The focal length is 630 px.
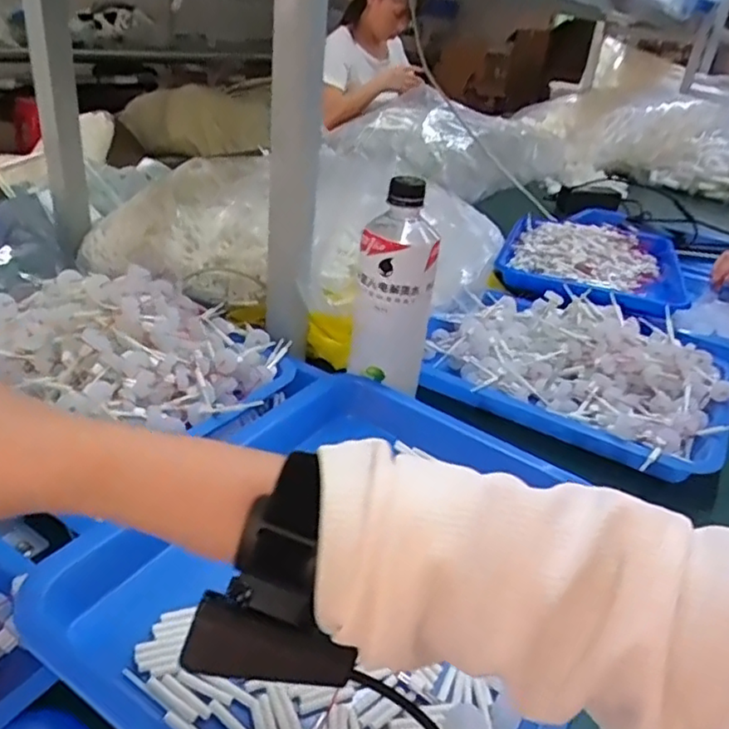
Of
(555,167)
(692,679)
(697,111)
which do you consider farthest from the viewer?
(697,111)

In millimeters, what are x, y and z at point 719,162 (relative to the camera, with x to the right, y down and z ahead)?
(970, -552, 1711)

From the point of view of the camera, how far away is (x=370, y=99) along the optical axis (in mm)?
2007

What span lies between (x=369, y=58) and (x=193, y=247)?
5.082ft

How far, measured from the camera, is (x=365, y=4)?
1.90m

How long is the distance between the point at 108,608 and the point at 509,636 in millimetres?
224

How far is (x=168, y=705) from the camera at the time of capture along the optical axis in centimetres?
30.5

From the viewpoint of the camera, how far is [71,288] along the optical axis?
1.729ft

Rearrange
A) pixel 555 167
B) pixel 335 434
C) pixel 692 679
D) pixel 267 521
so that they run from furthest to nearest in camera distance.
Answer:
pixel 555 167 > pixel 335 434 > pixel 267 521 > pixel 692 679

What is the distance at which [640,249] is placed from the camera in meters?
1.01

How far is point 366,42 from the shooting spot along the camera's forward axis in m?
1.99

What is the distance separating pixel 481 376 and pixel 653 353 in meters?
0.17

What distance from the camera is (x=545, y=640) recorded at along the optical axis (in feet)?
0.73

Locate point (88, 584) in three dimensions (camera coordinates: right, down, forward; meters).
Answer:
(-0.150, 0.120, 0.341)

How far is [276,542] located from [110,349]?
0.30 metres

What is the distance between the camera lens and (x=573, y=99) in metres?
1.83

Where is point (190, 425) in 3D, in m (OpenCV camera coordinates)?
(-0.138, 0.048, 0.496)

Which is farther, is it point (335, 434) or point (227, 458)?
point (335, 434)

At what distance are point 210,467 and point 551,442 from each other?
0.42 metres

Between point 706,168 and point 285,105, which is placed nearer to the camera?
point 285,105

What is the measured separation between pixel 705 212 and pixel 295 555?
1783 mm

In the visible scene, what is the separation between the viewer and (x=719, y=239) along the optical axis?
45.43 inches

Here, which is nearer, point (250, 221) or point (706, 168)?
point (250, 221)
